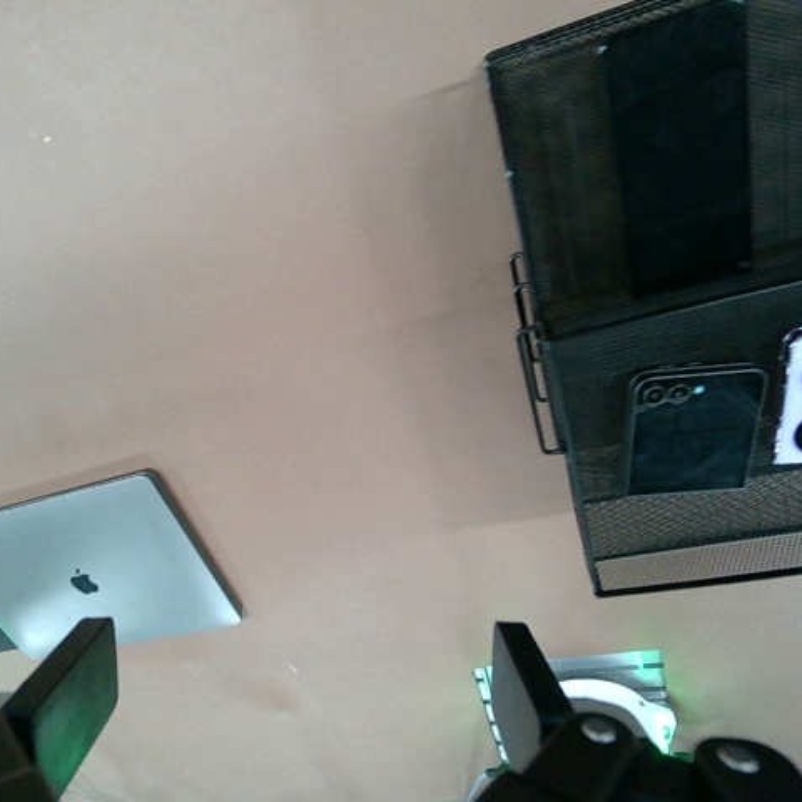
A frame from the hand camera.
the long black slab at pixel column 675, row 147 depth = 37.8 cm
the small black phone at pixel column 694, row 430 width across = 7.1 cm
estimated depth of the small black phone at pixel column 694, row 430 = 37.2 cm
